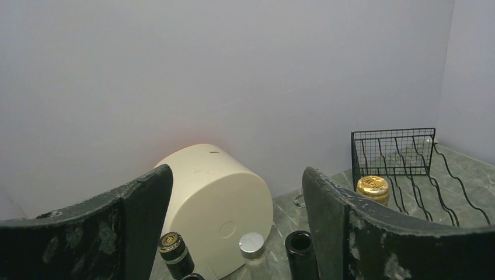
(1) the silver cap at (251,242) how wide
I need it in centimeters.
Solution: 3.1 cm
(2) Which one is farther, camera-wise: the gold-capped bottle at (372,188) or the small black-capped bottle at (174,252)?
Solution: the small black-capped bottle
